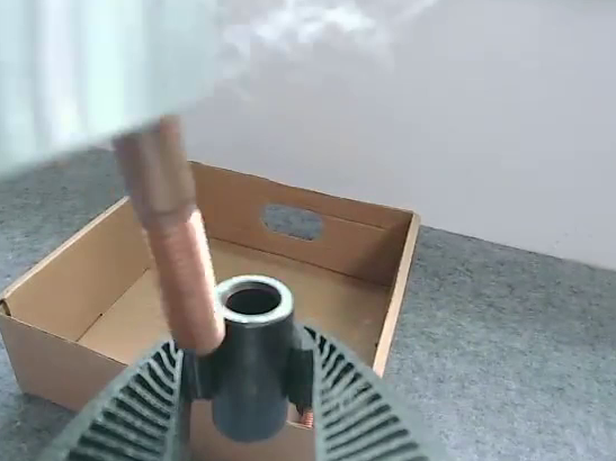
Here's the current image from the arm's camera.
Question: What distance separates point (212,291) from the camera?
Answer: 0.093 meters.

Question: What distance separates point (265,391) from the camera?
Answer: 0.111 meters.

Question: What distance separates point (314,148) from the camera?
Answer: 0.459 meters.

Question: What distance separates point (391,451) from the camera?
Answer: 0.084 meters.

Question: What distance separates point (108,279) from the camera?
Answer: 0.326 meters.

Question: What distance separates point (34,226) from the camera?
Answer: 0.415 meters.

